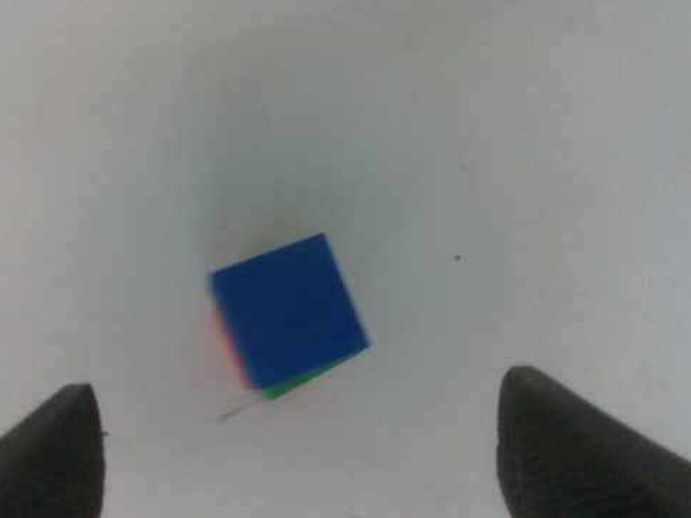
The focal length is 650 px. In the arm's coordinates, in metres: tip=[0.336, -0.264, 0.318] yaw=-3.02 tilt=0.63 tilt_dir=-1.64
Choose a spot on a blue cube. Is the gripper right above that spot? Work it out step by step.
Blue cube: pixel (288, 311)
Going straight down, the gripper lands at: (238, 418)
Error right in the image ~ 0.013 m
Error up in the image ~ 0.040 m
Image right, in the arm's axes = (cos(yaw), sin(yaw)) = (cos(-3.02), sin(-3.02)) = (-0.993, -0.121)
Image up, in the arm's axes = (-sin(yaw), cos(yaw)) = (0.121, -0.993)
Move = error right * image right + error up * image up = 0.013 * (-0.993, -0.121) + 0.040 * (0.121, -0.993) = (-0.008, -0.041) m
Goal = tip + move = (0.336, -0.264) + (-0.008, -0.041) = (0.328, -0.305) m
Length of the move = sqrt((-0.008)**2 + (-0.041)**2) = 0.042 m
Lined up (within 0.02 m)? 0.042 >= 0.02, so no
